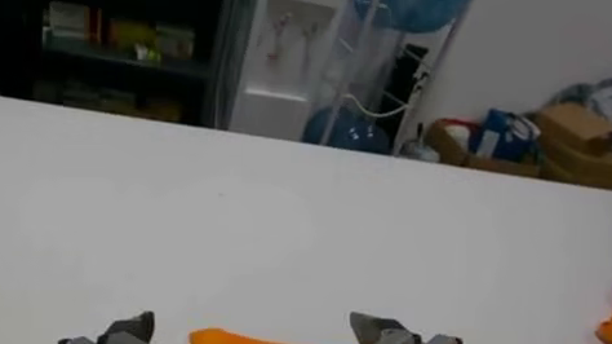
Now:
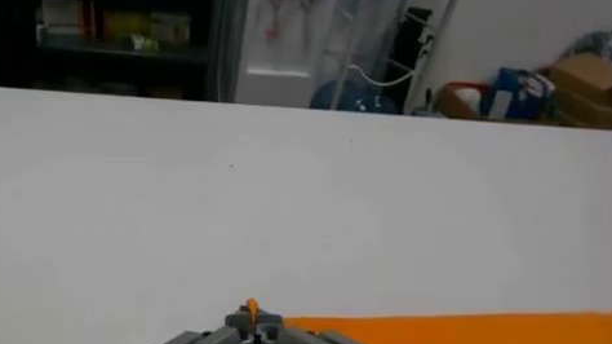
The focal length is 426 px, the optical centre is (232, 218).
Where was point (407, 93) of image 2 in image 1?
[399, 126]
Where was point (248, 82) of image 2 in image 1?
[246, 102]
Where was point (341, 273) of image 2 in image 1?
[314, 308]
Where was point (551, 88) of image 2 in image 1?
[537, 133]
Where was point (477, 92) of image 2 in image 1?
[466, 130]
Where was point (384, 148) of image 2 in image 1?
[367, 187]
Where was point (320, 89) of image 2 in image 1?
[316, 115]
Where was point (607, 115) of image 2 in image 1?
[587, 164]
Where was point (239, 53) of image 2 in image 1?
[239, 73]
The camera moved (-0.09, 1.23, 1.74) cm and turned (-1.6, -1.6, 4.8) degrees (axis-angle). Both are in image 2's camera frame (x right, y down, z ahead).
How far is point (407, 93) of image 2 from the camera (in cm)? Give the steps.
In image 1: (399, 126)
Lens distortion: small
Corrected for the turn = (399, 126) rotated by (1.6, 1.6, -4.8) degrees = (405, 98)
Shift in y = 98 - 93 = 5 px, too small to triangulate
Estimated depth ≈ 169.0 cm
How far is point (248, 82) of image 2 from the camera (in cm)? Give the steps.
In image 1: (246, 102)
Lens distortion: small
Corrected for the turn = (246, 102) rotated by (1.6, 1.6, -4.8) degrees = (248, 88)
Shift in y = 88 - 82 = 6 px, too small to triangulate
Estimated depth ≈ 148.7 cm
